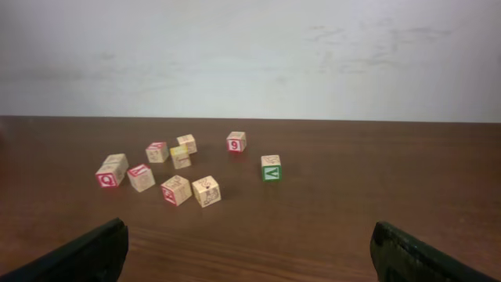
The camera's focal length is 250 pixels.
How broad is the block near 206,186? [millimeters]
Maybe 38 mm.
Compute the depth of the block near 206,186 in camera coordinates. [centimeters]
The camera is 36.5 cm from the block near 206,186.
